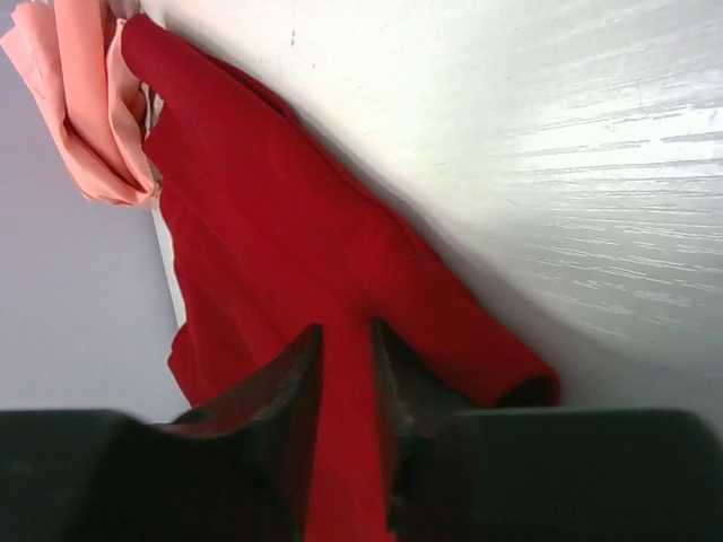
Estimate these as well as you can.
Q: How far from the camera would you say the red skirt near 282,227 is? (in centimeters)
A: Approximately 19.3 cm
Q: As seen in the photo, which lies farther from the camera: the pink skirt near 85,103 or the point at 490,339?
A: The pink skirt near 85,103
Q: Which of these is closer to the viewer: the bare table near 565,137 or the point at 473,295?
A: The bare table near 565,137
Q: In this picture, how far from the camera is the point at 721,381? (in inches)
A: Approximately 2.9 in
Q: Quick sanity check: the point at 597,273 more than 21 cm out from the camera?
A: No
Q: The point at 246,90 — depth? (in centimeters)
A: Approximately 20.6 cm
